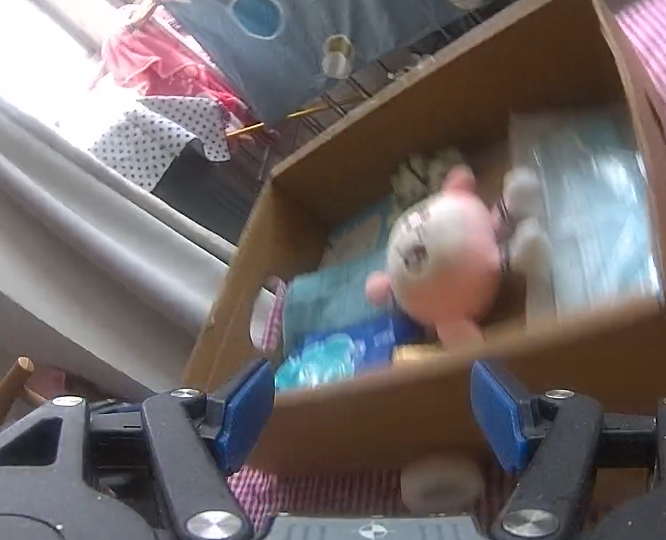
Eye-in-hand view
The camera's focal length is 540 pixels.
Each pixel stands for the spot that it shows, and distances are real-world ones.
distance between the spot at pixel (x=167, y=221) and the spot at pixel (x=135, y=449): 132.4 cm.
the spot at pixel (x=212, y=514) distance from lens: 6.5 cm.
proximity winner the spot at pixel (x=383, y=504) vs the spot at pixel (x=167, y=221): The spot at pixel (x=383, y=504).
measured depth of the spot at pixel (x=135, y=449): 8.8 cm.
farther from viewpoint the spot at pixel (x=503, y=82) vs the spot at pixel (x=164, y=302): The spot at pixel (x=164, y=302).
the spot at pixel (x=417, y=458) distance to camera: 30.5 cm.
